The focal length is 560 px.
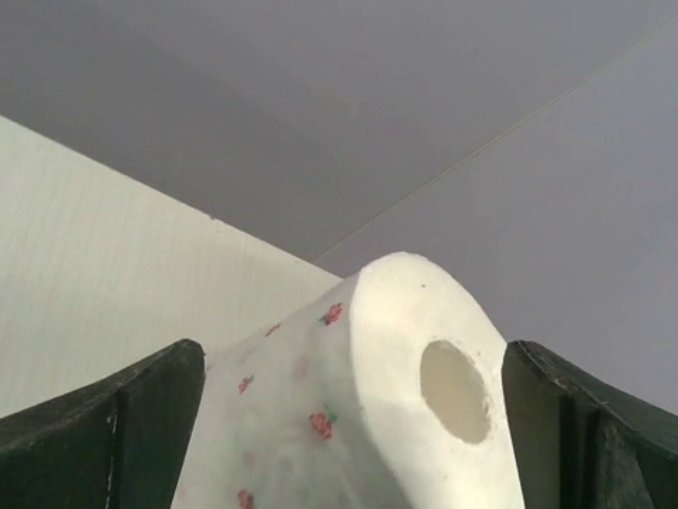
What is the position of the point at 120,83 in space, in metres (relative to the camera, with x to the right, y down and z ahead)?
(-0.149, -0.117, 0.401)

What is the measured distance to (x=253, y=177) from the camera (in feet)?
1.594

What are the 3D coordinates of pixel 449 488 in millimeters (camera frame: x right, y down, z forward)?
(36, 76, 176)

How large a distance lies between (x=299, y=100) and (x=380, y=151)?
8.3 cm

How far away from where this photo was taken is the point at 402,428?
17.3 centimetres

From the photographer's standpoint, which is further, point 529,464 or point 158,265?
point 158,265

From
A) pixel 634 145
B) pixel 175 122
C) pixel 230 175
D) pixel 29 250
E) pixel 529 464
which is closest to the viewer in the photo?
pixel 529 464

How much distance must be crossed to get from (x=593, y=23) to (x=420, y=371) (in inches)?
11.81

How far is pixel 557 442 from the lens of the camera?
0.101 metres

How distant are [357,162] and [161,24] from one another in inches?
7.13

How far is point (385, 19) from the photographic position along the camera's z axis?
37.2cm

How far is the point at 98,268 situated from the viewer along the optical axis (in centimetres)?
26.0

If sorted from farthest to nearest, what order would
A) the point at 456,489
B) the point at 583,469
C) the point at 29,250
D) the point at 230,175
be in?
the point at 230,175, the point at 29,250, the point at 456,489, the point at 583,469

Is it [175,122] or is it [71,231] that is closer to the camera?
[71,231]

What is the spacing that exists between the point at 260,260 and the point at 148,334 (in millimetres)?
91

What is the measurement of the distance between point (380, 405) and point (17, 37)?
1.116 feet

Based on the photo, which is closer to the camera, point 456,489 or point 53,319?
point 456,489

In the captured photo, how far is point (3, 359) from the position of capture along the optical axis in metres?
0.214

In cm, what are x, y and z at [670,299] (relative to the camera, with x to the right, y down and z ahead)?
(18.9, 2.5, 30.2)

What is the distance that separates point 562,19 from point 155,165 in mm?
326

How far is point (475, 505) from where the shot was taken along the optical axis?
178mm

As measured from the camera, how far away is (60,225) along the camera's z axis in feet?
0.847

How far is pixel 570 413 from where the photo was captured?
0.094 m
